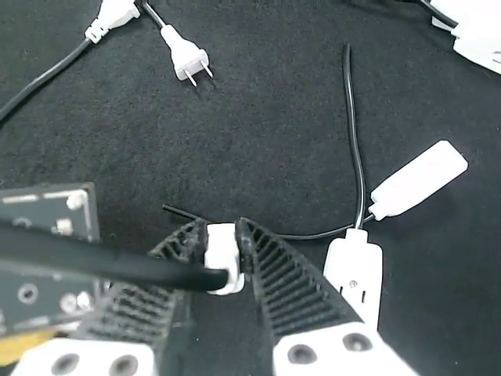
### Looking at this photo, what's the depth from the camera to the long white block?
7.8 inches

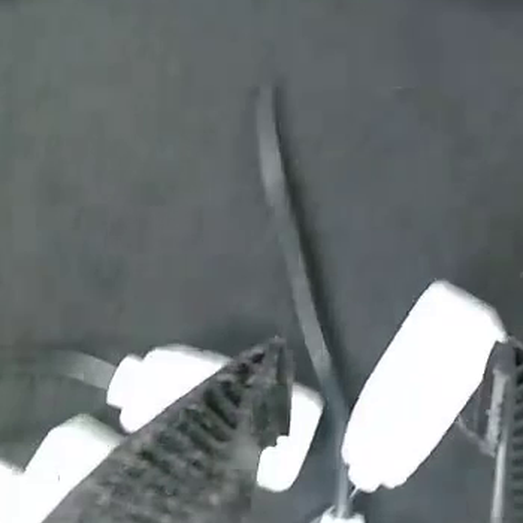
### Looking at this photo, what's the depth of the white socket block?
6.8 inches

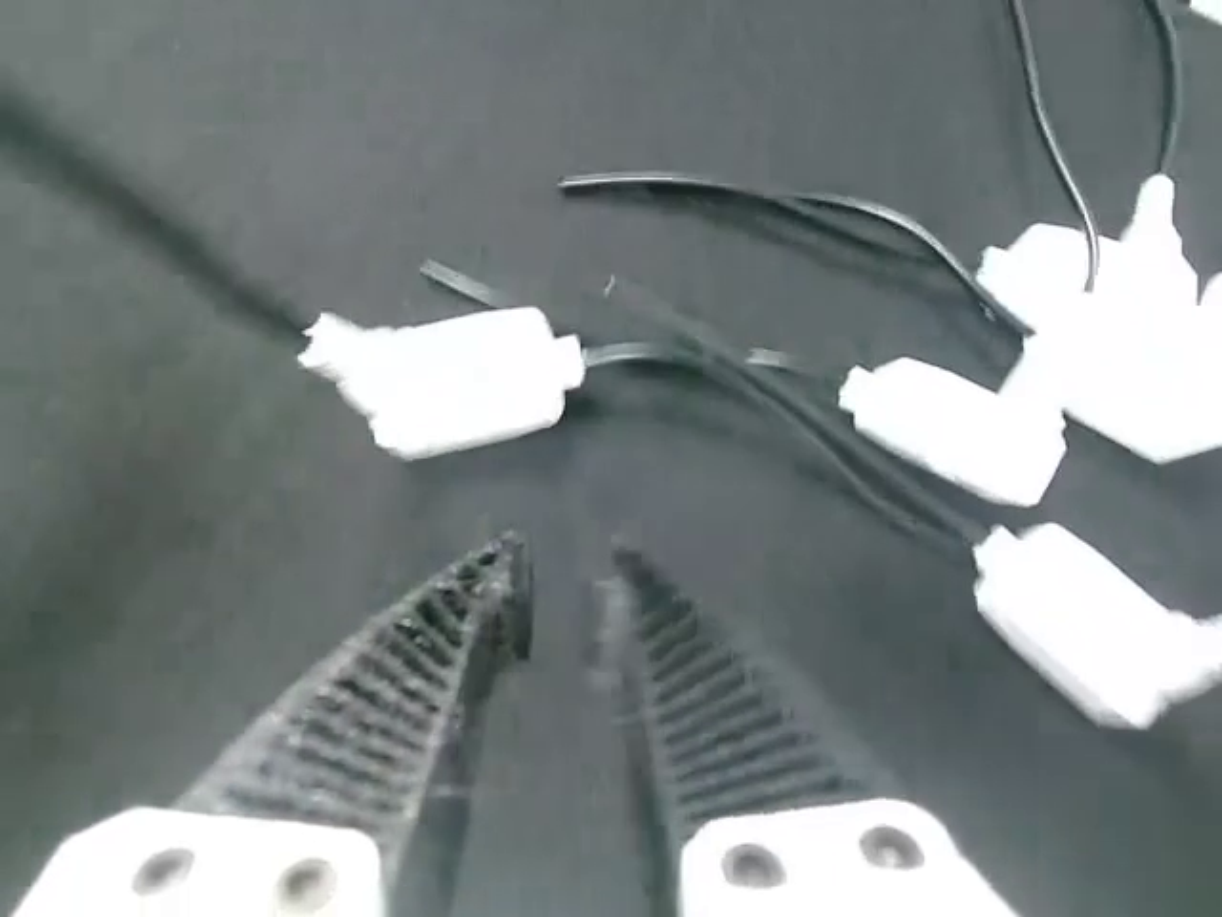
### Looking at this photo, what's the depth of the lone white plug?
9.2 inches

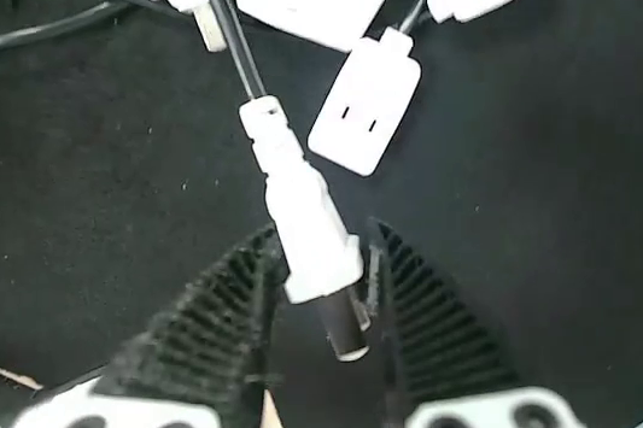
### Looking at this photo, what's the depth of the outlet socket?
8.4 inches

